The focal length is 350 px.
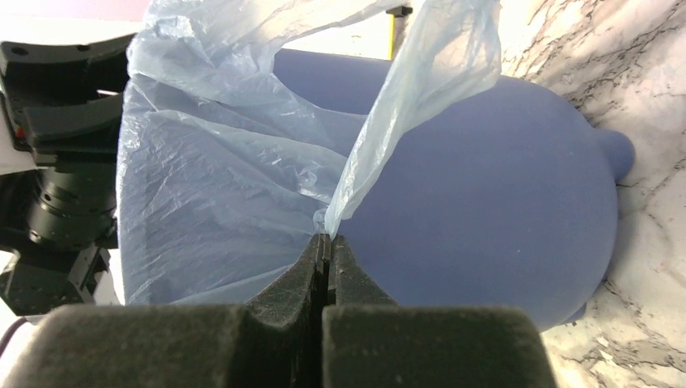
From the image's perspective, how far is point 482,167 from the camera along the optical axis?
0.592 ft

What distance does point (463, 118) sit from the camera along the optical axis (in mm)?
184

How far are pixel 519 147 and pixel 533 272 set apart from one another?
0.068 meters

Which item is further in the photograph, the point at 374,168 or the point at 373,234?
the point at 373,234

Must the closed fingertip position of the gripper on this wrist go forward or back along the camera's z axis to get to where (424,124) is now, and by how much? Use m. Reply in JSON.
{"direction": "forward", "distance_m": 0.030}

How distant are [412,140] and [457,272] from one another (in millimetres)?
72

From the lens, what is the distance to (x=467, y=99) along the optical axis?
18.7 centimetres

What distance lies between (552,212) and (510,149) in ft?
0.137

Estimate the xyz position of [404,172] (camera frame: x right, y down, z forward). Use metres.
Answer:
(0.029, -0.011, 0.171)

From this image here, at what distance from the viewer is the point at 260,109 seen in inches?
6.07

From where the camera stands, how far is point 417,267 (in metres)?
0.175

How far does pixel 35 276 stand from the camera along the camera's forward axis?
0.912 ft

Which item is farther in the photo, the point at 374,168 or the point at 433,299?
the point at 433,299

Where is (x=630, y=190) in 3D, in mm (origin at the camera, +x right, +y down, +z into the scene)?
(179, -4, 218)

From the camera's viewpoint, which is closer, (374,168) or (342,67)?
(374,168)

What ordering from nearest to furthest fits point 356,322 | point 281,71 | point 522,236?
point 356,322
point 281,71
point 522,236

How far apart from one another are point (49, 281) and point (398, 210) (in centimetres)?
29.8

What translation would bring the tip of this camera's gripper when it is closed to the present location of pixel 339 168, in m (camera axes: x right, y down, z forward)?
(0.003, -0.031, 0.000)

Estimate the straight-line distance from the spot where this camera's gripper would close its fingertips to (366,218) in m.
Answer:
0.022

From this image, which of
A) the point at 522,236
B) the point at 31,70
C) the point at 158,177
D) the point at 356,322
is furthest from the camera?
the point at 31,70

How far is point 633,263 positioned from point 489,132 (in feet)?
0.440

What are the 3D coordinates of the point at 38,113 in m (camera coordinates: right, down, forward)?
(-0.171, -0.046, 0.193)

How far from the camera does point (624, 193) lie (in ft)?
0.727

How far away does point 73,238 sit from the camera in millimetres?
274

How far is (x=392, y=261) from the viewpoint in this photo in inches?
6.69

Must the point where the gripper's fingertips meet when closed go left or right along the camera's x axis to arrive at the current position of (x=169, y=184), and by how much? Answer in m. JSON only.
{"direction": "left", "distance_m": 0.064}

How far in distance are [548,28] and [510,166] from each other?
0.559 feet
